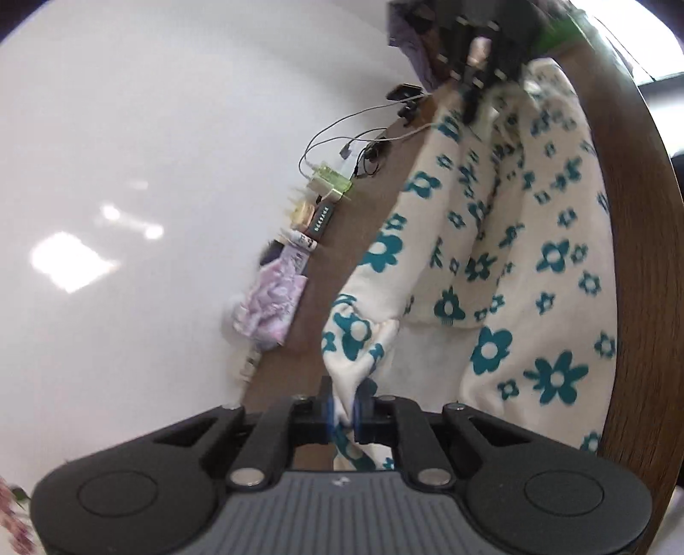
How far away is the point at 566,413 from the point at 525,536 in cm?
12.5

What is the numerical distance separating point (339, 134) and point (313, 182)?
0.270m

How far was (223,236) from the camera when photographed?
76.4cm

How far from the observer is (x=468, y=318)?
23.3cm

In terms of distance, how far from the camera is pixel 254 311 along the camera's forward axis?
0.616 m

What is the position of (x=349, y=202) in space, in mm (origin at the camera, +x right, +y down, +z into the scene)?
(17, -241, 695)

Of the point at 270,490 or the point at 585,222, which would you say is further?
the point at 585,222

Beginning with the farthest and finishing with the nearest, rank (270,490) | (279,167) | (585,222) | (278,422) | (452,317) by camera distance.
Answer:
(279,167), (452,317), (585,222), (278,422), (270,490)

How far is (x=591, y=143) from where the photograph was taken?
160 millimetres

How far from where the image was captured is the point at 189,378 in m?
0.718

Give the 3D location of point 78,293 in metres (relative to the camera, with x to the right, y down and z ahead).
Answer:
(-0.661, -0.039, 0.592)

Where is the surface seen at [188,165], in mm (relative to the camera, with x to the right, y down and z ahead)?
(-411, -382, 717)

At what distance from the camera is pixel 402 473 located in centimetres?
6.1

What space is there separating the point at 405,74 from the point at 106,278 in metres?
1.293

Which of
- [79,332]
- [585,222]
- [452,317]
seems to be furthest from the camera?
[79,332]

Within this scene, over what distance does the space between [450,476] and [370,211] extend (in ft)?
1.762

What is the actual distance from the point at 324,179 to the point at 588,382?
742mm

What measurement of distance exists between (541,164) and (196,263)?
748mm

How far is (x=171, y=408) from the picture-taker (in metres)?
0.692

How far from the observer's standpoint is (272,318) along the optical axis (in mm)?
630

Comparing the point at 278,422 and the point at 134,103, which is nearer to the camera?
the point at 278,422

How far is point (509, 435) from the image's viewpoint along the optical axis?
2.88 inches

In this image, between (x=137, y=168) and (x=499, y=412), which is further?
(x=137, y=168)
